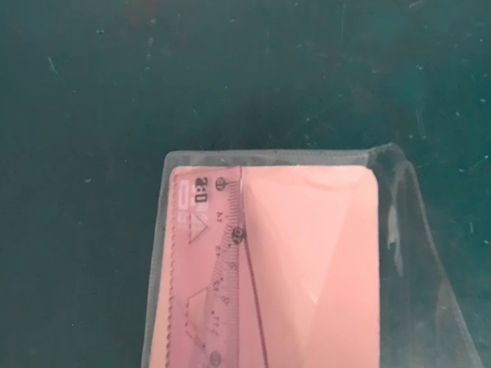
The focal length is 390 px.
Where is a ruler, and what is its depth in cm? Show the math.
Pixel: (206, 190)
Edge pixels: (169, 287), (239, 289)
Size in the image = √((239 - 169)² + (289 - 287)²) = 70 px
Physical size ≈ 1.9 cm
Depth = focal length × physical size / size in the image = 390 × 1.9 / 70 = 10.6 cm
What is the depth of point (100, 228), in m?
0.140
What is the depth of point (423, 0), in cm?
15.0
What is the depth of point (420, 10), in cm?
14.9
